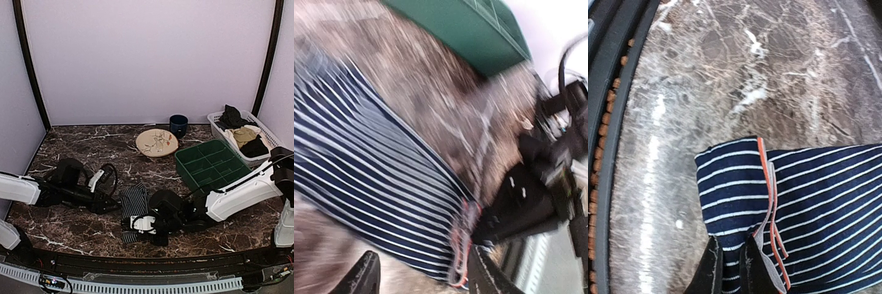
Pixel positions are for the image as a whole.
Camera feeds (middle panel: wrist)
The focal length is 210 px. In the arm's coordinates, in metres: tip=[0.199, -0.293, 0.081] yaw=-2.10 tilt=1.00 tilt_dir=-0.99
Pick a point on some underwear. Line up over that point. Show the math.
Underwear: pixel (363, 171)
Where the gripper would land: (373, 251)
Error right in the image ≈ -0.012 m
Error up in the image ≈ 0.062 m
Image right, in the arm's axes = (cos(yaw), sin(yaw)) = (cos(-2.10), sin(-2.10)) = (-0.505, -0.863)
Image up, in the arm's axes = (-sin(yaw), cos(yaw)) = (0.863, -0.505)
Move = error right × image right + error up × image up = -0.012 × (-0.505, -0.863) + 0.062 × (0.863, -0.505) = (0.060, -0.021) m
Target = tip + move = (0.199, -0.293) + (0.060, -0.021) = (0.259, -0.314) m
Length of the move = √(0.060² + (-0.021)²) = 0.064 m
Lined up before the move (within 0.02 m)? 0.064 ≥ 0.02, so no
